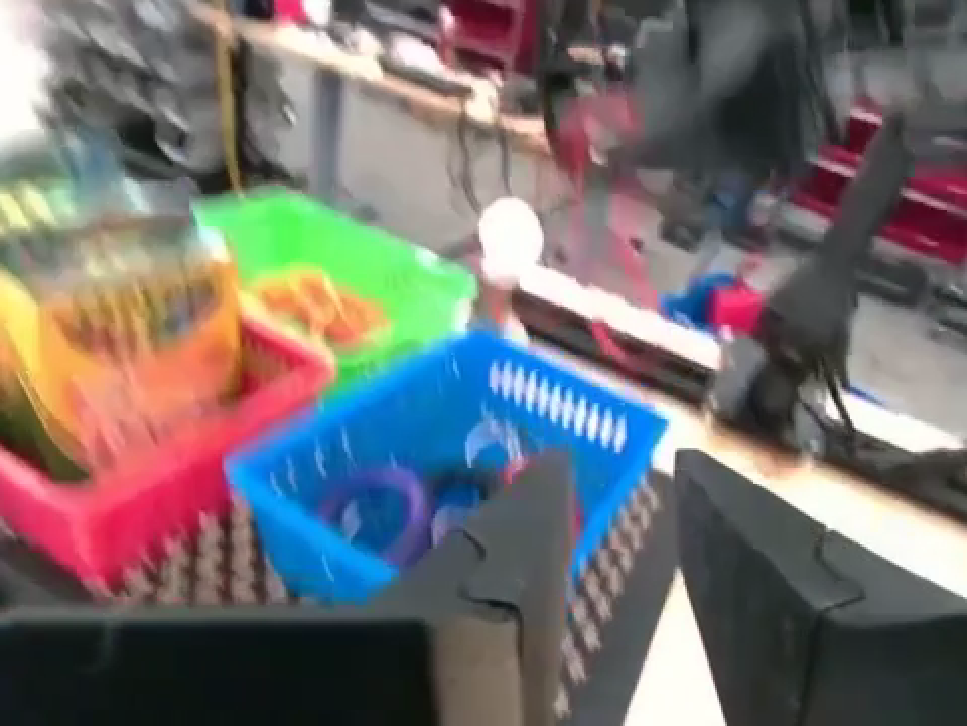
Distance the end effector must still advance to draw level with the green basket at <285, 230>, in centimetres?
Around 31.4 cm

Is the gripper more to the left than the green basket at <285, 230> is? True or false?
False

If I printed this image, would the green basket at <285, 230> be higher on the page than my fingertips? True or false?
True

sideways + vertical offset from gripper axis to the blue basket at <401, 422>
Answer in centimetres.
8.3 cm left, 6.6 cm down

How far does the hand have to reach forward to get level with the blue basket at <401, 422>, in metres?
Around 0.167 m

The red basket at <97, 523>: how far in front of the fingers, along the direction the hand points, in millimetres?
Around 74 mm

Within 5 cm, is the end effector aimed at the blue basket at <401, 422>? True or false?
False

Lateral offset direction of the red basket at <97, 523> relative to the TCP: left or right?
Left

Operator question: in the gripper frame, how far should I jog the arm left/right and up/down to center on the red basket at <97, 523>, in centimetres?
15.5 cm left, 5.7 cm down

